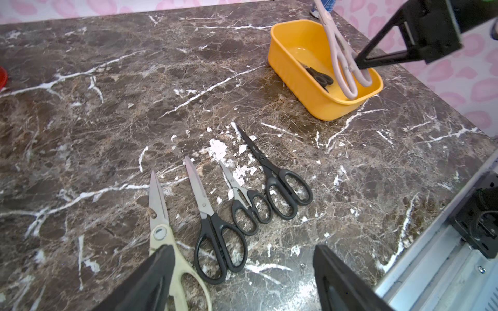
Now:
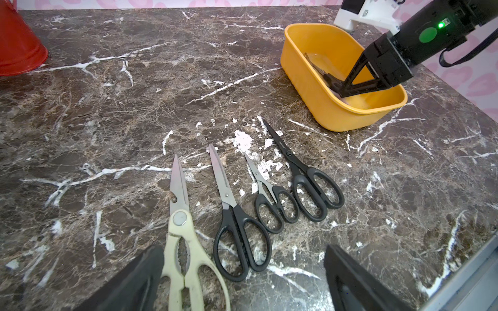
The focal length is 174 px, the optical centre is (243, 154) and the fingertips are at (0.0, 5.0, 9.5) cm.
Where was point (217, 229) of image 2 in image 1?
[196, 238]
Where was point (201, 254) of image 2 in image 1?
[183, 263]
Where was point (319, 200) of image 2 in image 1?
[290, 199]
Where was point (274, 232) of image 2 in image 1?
[250, 234]
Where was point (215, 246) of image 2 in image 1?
[196, 254]
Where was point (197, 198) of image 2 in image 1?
[176, 210]
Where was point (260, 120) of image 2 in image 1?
[233, 126]
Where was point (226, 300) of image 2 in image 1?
[207, 301]
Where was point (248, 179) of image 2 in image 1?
[225, 186]
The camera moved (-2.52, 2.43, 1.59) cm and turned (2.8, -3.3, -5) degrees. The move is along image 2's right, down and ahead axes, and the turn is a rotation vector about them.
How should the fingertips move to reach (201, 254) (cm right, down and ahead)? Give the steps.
Match in image 1: (183, 263)
Lens distortion: small
With the camera's turn undone = (183, 263) rotated by (-2.8, 3.3, 5) degrees = (183, 268)
Parallax in x = 183 − 201 = -18 px
Pixels from centre = 183 − 243 = -60 px
Depth = (focal length × move right − pixels from centre × move ahead) ÷ parallax = (174 × (-2.52) − (-60) × 1.59) ÷ (-18) = (-438.48 − (-95.4)) ÷ (-18) = -343.08 ÷ (-18) = 19.1 cm
Right of the camera ≈ -4.6 cm
Down from the camera ≈ 10.3 cm
Offset = (right, down, depth) − fingertips = (-4.6, 10.3, 19.1) − (0.0, 5.0, 9.5) = (-4.6, 5.3, 9.6) cm
Between the fingers? no
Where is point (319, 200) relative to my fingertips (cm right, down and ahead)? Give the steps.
Match in image 1: (290, 199)
Lens distortion: small
With the camera's turn undone = (290, 199) rotated by (-2.8, 3.3, 5) degrees = (297, 214)
Parallax in x = 297 − 319 = -22 px
Pixels from centre = 297 − 243 = 54 px
Depth = (focal length × move right − pixels from centre × move ahead) ÷ parallax = (174 × (-2.52) − 54 × 1.59) ÷ (-22) = (-438.48 − 85.86) ÷ (-22) = -524.34 ÷ (-22) = 23.8 cm
Right of the camera ≈ 10.4 cm
Down from the camera ≈ 5.8 cm
Offset = (right, down, depth) − fingertips = (10.4, 5.8, 23.8) − (0.0, 5.0, 9.5) = (10.4, 0.8, 14.3) cm
Between the fingers? no
